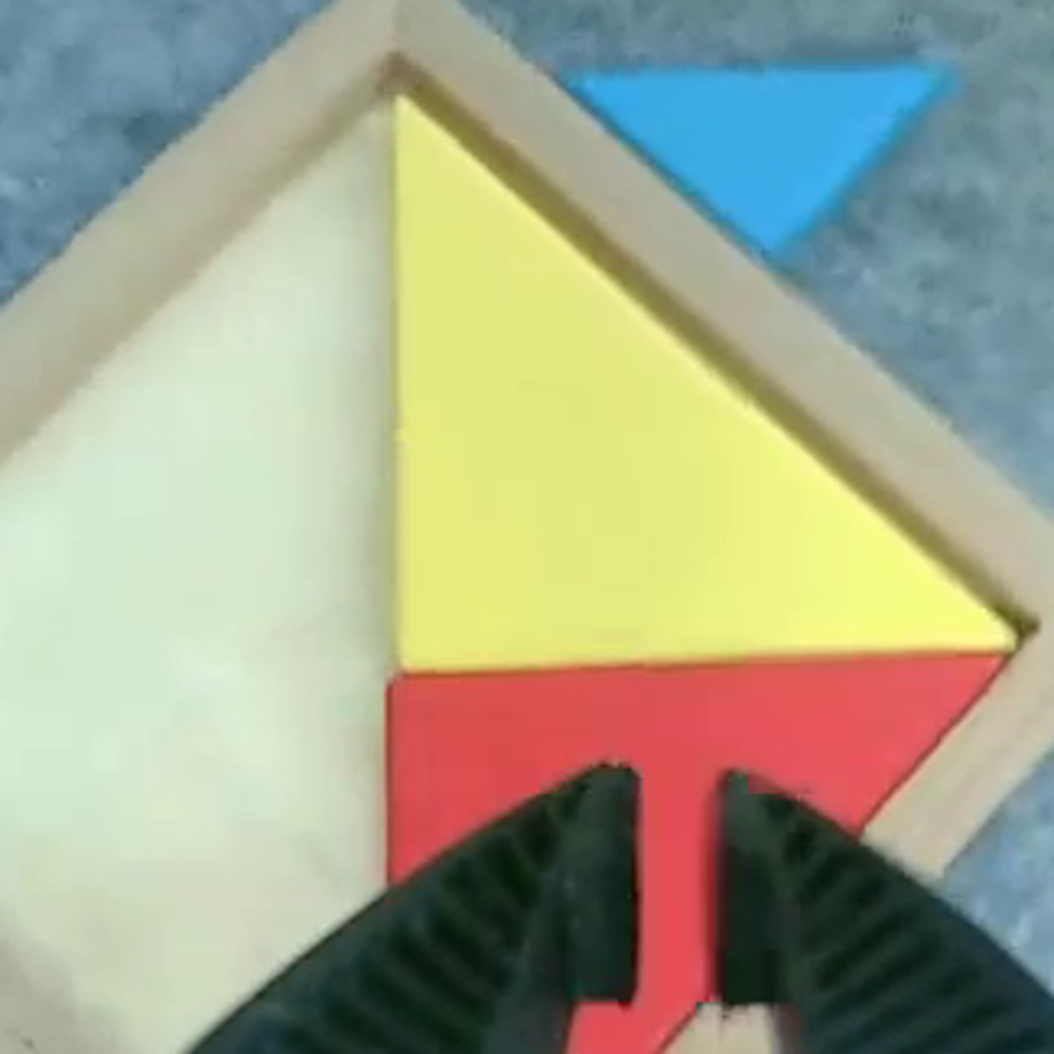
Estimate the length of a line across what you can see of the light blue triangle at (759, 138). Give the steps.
Actual span ~ 2.3 cm
Edge pixels: (757, 67), (763, 249)
Apparent span = sqrt((763 - 757)**2 + (249 - 67)**2) = 182 px
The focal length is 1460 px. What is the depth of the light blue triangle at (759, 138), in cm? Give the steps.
Distance = focal length * actual span / apparent span = 1460 * 2.3 / 182 = 18.5 cm
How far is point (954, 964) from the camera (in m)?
0.100
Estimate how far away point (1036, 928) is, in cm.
16.6
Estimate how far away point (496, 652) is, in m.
0.160
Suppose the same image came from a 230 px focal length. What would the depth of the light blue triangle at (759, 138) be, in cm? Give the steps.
Distance = focal length * actual span / apparent span = 230 * 2.3 / 182 = 2.9 cm
